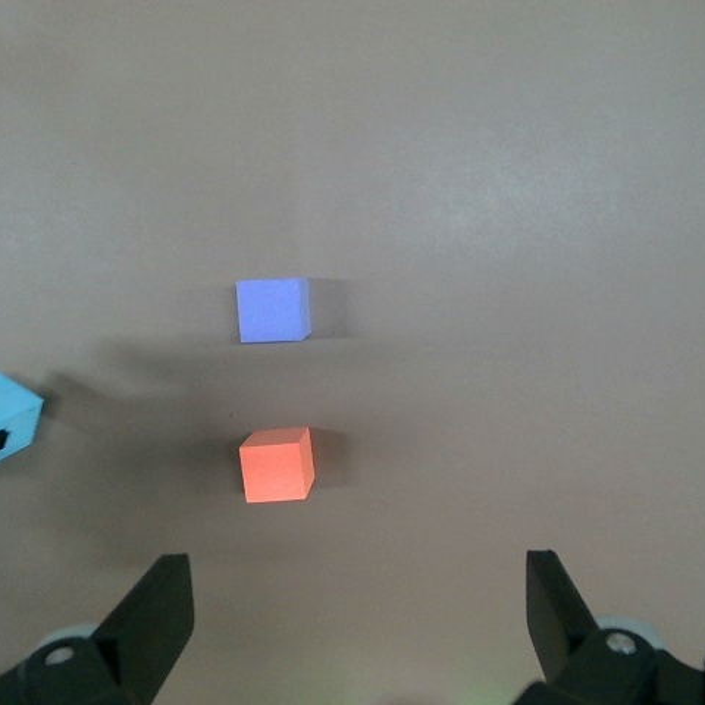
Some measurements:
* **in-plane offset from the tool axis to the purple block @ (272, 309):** Left 10.5 cm / up 5.9 cm
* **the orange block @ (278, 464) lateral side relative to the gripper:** Left
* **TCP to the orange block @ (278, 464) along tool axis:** 40.7 cm
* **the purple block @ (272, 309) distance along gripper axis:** 39.2 cm
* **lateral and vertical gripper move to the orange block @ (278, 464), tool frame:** Left 10.6 cm / down 10.0 cm
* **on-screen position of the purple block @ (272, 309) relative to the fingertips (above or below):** Above
